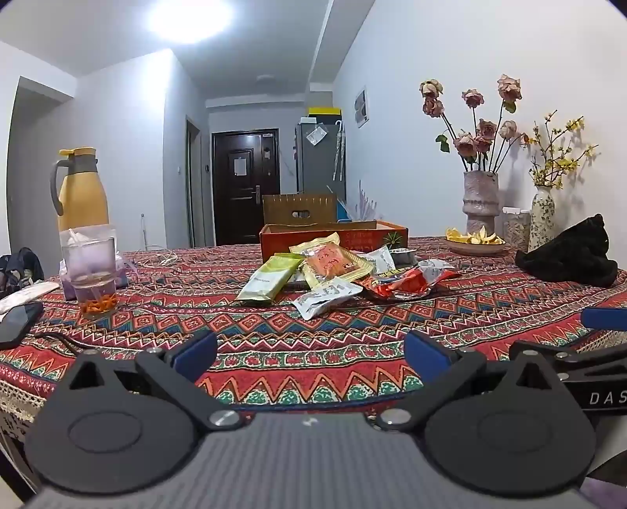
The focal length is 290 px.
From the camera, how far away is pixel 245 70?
3219mm

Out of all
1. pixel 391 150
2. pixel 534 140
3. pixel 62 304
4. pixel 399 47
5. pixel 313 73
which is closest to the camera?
pixel 62 304

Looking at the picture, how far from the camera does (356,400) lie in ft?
0.606

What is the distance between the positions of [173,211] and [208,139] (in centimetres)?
208.6

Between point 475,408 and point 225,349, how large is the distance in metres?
0.247

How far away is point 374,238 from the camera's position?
2.008ft

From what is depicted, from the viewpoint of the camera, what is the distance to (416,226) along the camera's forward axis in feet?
5.231

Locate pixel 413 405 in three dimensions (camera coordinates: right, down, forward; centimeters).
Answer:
(2.5, 3.6, 6.3)

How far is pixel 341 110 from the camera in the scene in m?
3.096

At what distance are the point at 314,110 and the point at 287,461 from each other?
3.642m

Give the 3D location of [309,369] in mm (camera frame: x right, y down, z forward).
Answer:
(-2, 88, 226)

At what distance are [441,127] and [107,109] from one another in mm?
3224

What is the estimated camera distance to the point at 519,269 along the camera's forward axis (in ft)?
1.614

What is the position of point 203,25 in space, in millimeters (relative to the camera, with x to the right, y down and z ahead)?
(-1042, -2267, 1988)

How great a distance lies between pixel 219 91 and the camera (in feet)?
12.579

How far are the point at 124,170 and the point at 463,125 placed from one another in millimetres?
2982

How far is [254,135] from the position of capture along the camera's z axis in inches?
180.47

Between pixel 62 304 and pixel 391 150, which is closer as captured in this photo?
pixel 62 304

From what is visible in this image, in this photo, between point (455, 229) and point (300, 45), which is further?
point (300, 45)

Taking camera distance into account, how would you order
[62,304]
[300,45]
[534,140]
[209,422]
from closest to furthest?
[209,422] → [62,304] → [534,140] → [300,45]

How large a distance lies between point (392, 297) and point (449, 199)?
1.069 m

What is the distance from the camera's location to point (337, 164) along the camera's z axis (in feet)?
10.493
